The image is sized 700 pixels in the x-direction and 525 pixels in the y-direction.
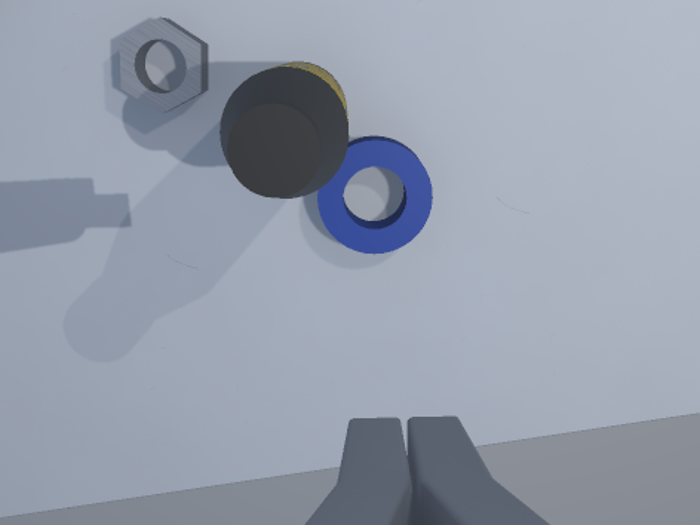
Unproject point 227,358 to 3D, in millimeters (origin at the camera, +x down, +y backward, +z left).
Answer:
(54, -421, 70)

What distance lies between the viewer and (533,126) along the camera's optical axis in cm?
38.7

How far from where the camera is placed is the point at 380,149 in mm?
370

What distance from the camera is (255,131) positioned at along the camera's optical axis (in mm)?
237

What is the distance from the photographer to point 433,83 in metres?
0.380

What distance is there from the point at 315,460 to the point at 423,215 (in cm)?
16.4

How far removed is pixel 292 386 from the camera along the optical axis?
426mm

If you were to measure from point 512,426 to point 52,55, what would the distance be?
1.053 ft

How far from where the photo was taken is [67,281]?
40.7 cm

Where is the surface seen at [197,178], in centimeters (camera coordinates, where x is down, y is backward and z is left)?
(-4.4, -39.2, 8.0)

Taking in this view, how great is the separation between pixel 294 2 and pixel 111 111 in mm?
108

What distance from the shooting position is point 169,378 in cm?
42.4

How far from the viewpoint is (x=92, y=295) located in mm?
409

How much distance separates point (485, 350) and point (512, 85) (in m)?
0.145

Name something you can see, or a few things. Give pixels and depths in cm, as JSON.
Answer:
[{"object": "nut", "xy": [138, 71], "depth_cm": 36.2}, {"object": "bottle", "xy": [285, 132], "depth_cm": 23.7}]
